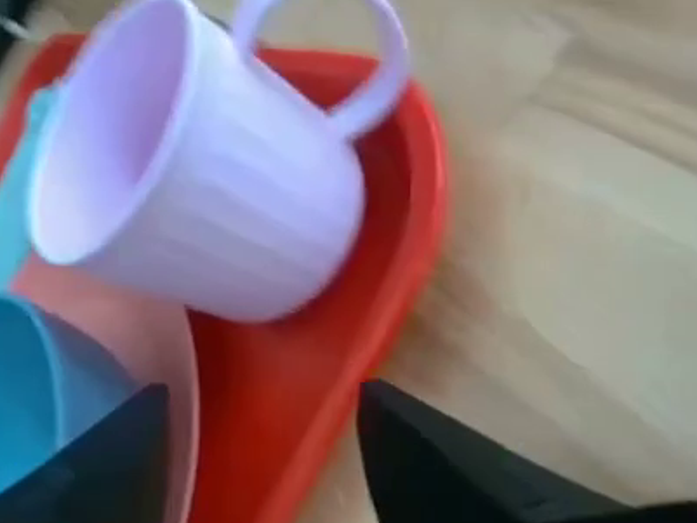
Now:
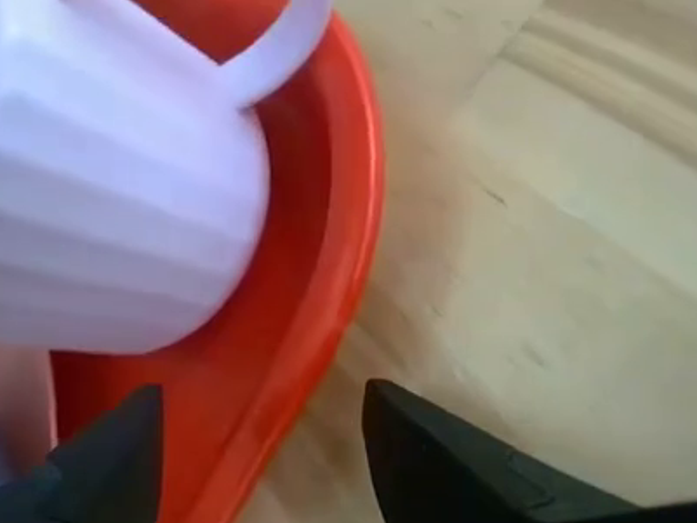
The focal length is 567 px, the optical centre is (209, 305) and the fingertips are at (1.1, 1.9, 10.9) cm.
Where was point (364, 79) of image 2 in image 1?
[432, 118]
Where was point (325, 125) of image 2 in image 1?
[405, 153]
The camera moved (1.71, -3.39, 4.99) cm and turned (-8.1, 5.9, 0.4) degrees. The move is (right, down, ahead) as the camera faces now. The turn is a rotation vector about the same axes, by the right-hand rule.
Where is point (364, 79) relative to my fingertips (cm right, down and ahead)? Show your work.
Match in image 1: (432, 118)
Lens distortion: small
Without the rotation = (432, 118) rotated by (8.1, -5.9, -0.4) degrees = (376, 31)
Shift in y = 31 - 79 = -48 px
Pixels from centre = 31 - 305 = -274 px
Depth = (focal length * move down - pixels from centre * move ahead) / shift = (567 * (-3.39) - (-274) * 4.99) / (-48) = (-1922.13 - (-1367.26)) / (-48) = -554.87 / (-48) = 11.6 cm
Right of the camera = (x - centre x) * depth / focal length = (364 - 209) * 11.6 / 567 = 3.2 cm
Down from the camera = (y - centre y) * depth / focal length = (79 - 305) * 11.6 / 567 = -4.6 cm
From the fingertips = (right, down, depth) - fingertips = (3.2, -4.6, 11.6) - (1.1, 1.9, 10.9) = (2.1, -6.5, 0.7) cm
Would closing now pinch that exact spot? no
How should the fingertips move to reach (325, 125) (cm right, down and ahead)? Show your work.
Match in image 1: (405, 153)
Lens distortion: small
Without the rotation = (405, 153) rotated by (8.1, -5.9, -0.4) degrees = (348, 68)
Shift in y = 68 - 125 = -57 px
Pixels from centre = 68 - 305 = -237 px
Depth = (focal length * move down - pixels from centre * move ahead) / shift = (567 * (-3.39) - (-237) * 4.99) / (-57) = (-1922.13 - (-1182.63)) / (-57) = -739.5 / (-57) = 13.0 cm
Right of the camera = (x - centre x) * depth / focal length = (325 - 209) * 13.0 / 567 = 2.7 cm
Down from the camera = (y - centre y) * depth / focal length = (125 - 305) * 13.0 / 567 = -4.1 cm
From the fingertips = (right, down, depth) - fingertips = (2.7, -4.1, 13.0) - (1.1, 1.9, 10.9) = (1.6, -6.0, 2.1) cm
Would closing now pinch that exact spot? no
